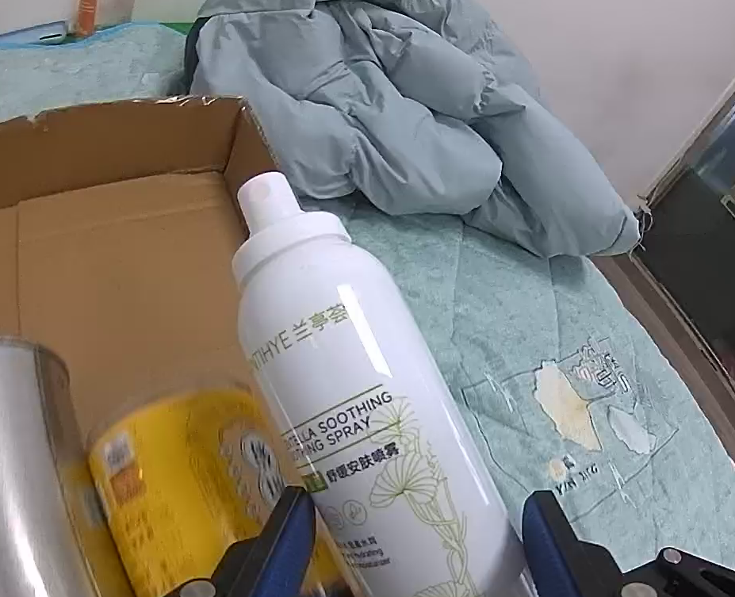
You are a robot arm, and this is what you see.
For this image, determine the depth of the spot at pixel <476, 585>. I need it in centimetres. approximately 9.1 cm
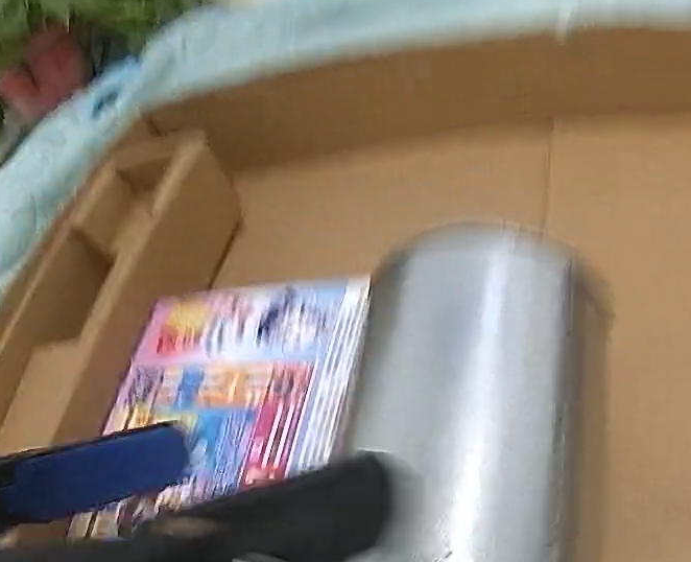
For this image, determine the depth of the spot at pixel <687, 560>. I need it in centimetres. approximately 17.1 cm
